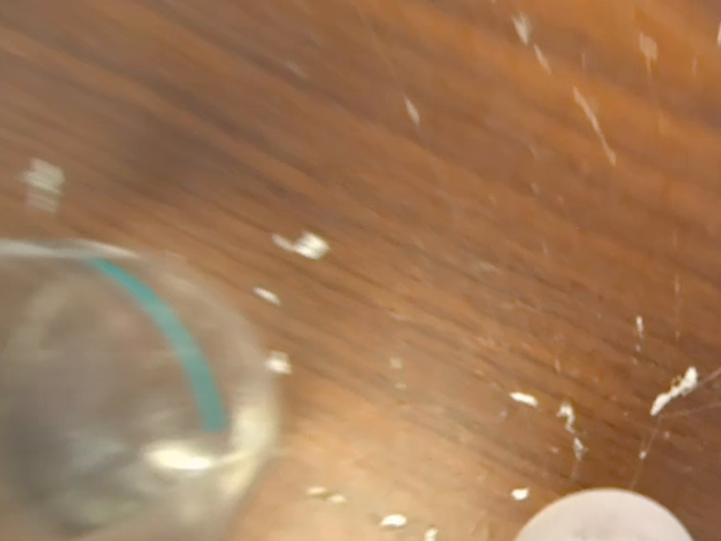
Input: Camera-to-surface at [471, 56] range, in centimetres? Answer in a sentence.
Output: The distance between the lens and the surface at [471, 56] is 13.2 cm.
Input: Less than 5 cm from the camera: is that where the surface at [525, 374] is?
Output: nope
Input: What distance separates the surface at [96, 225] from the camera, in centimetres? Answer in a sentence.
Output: Seen from the camera, the surface at [96, 225] lies at a depth of 15.7 cm.
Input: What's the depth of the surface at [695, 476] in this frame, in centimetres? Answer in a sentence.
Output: The distance from the camera to the surface at [695, 476] is 11.5 cm.
